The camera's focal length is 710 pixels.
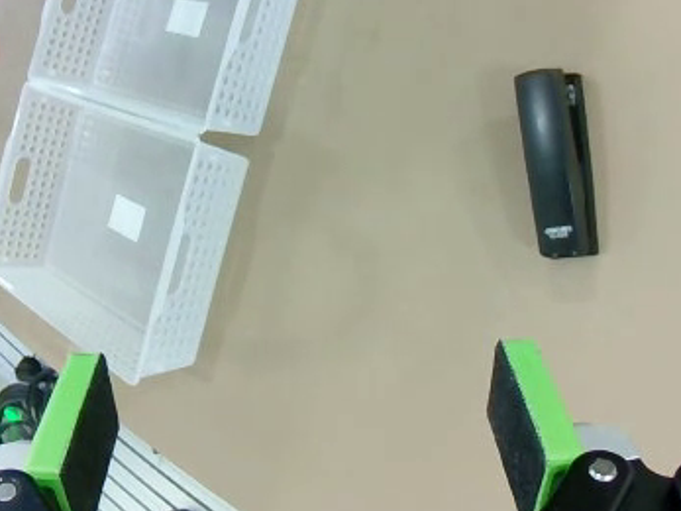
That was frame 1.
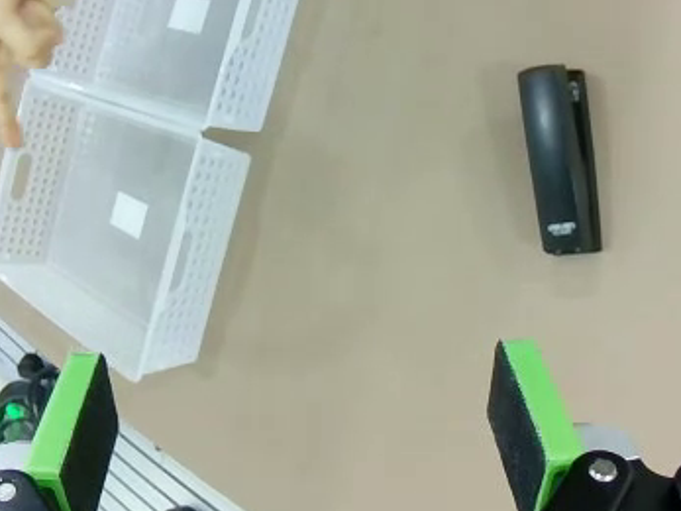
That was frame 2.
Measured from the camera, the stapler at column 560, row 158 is 15.8 in away.
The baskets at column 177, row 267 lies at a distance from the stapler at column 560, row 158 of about 12.2 in.
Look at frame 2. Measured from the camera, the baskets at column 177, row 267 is 22.1 in away.
